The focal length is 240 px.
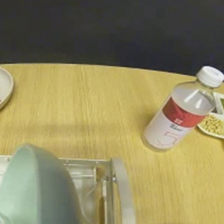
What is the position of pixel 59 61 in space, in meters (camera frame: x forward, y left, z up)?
(0.576, 0.120, 0.146)

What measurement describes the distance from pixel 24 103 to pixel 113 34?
28.6 centimetres

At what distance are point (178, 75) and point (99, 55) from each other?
7.74 inches

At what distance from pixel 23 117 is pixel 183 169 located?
288 millimetres

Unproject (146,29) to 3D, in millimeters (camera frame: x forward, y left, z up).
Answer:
(545, -92, 226)

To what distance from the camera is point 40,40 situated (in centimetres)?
53.8

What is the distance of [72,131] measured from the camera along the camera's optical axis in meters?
0.390

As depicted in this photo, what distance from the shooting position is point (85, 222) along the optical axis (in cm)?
28.7

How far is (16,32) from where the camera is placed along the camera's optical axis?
20.24 inches

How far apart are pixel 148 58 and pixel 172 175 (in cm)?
35.0

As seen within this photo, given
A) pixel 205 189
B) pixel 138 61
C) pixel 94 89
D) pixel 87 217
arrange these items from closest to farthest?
1. pixel 87 217
2. pixel 205 189
3. pixel 94 89
4. pixel 138 61

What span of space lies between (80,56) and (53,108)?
22.3 centimetres

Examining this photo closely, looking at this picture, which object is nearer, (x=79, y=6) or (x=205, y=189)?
(x=205, y=189)

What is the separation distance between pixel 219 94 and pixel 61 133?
15.00 inches

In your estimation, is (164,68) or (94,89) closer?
(94,89)

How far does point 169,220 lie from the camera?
12.49 inches

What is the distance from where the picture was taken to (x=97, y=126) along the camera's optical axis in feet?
1.335

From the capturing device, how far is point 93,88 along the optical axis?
47.0 centimetres

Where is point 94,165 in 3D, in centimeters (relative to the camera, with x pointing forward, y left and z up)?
(32.6, 2.3, -8.5)

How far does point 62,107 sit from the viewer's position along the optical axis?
1.387ft

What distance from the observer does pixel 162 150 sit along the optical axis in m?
0.390

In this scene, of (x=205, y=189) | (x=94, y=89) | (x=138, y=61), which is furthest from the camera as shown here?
(x=138, y=61)

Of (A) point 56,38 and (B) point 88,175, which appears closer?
(B) point 88,175
